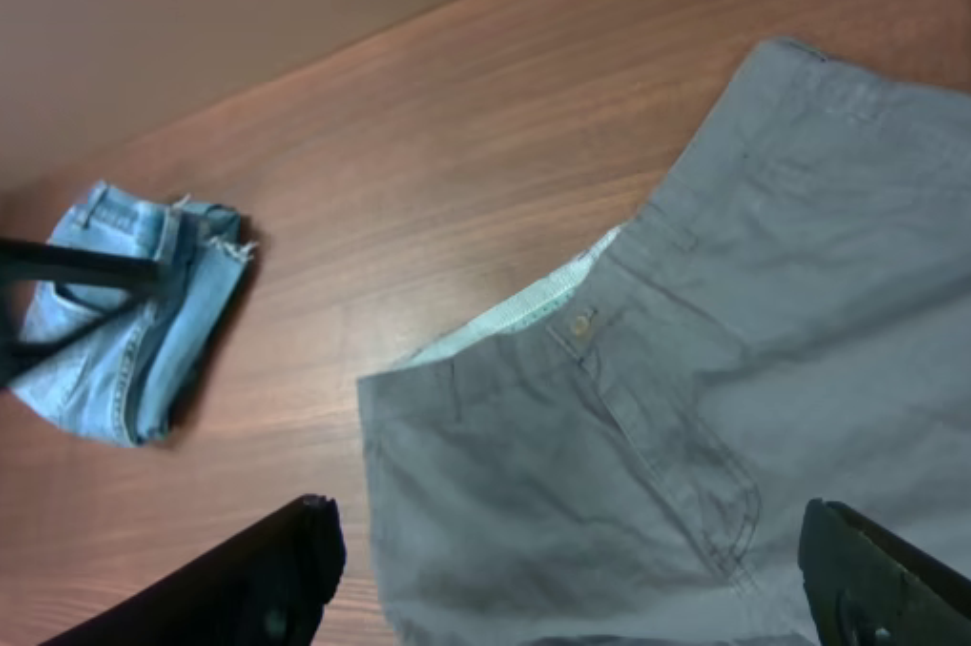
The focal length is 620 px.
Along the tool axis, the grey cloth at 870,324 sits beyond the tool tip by 0.257 m.
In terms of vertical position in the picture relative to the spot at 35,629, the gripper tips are further up.
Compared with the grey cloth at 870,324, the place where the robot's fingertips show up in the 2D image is lower.
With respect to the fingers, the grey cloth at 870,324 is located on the right.
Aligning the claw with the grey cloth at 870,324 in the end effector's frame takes 0.177 m to the right and 0.093 m down.
